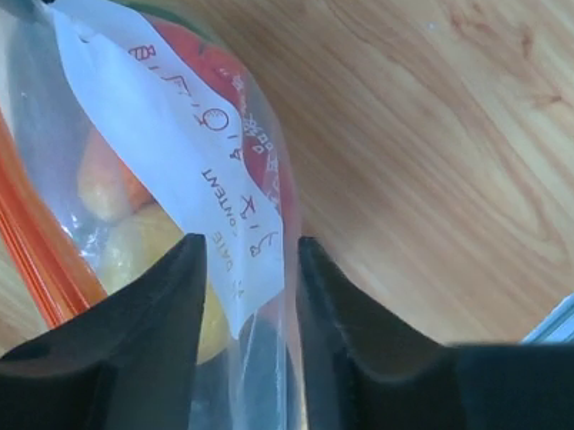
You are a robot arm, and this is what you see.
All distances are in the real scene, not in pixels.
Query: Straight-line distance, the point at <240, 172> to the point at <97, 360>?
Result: Between the point at <240, 172> and the point at <97, 360>, the distance is 11.5 cm.
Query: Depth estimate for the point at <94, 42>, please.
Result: Relative to the camera, the point at <94, 42> sits at a depth of 15.1 cm.
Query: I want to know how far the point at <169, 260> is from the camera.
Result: Relative to the camera, the point at <169, 260> sits at a depth of 12.3 cm.
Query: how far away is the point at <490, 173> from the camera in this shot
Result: Measured from the camera, the point at <490, 173> is 35.1 cm away.
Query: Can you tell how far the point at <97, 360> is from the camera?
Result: The point at <97, 360> appears at a camera distance of 6.8 cm.
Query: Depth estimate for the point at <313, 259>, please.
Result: The point at <313, 259> sits 12.5 cm from the camera.
